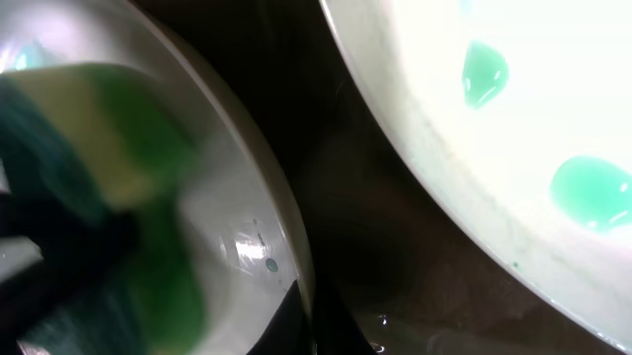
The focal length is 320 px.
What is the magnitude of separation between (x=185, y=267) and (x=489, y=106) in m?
0.100

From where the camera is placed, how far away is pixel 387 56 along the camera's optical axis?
0.227 feet

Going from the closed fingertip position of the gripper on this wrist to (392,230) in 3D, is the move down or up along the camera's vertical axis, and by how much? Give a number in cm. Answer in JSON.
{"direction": "up", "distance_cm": 2.1}

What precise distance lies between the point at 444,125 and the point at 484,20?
2.1 centimetres

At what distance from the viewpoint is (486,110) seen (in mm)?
65

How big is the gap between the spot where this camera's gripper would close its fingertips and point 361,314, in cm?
1.7

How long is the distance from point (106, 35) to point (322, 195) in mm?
83

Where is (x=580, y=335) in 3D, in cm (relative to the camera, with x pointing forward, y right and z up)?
(7.3, 6.1, -3.7)

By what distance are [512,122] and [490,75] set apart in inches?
0.41

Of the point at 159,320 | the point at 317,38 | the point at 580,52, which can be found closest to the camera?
the point at 580,52

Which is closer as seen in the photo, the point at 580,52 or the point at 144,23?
the point at 580,52

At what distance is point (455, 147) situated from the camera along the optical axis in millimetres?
69

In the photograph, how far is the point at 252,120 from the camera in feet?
0.298

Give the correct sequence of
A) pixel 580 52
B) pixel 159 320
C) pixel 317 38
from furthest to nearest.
pixel 159 320, pixel 317 38, pixel 580 52

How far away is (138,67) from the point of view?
0.313ft

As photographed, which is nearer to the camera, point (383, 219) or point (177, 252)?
point (383, 219)

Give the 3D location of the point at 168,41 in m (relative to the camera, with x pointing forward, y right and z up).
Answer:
(0.088, -0.040, 0.037)

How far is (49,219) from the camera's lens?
8.5 cm

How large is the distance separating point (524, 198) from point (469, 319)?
36mm

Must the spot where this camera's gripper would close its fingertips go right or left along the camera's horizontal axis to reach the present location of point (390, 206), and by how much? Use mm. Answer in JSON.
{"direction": "right", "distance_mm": 20}

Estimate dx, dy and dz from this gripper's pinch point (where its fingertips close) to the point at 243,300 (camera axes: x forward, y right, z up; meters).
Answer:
(0.016, -0.024, -0.008)

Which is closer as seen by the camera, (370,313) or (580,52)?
(580,52)

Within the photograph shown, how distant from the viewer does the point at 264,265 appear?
0.339 feet

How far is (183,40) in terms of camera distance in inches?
3.60

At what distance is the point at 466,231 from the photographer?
2.92 inches

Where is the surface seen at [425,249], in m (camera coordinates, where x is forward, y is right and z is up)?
(0.082, 0.029, -0.019)

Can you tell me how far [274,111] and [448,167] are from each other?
0.047m
